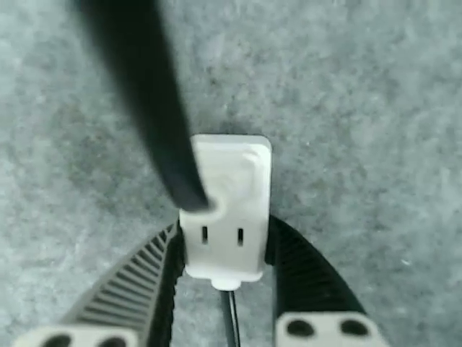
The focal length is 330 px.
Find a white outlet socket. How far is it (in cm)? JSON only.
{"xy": [225, 188], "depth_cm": 10.7}
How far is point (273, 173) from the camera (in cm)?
11.7
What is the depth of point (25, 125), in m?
0.116
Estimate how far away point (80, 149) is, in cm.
11.9
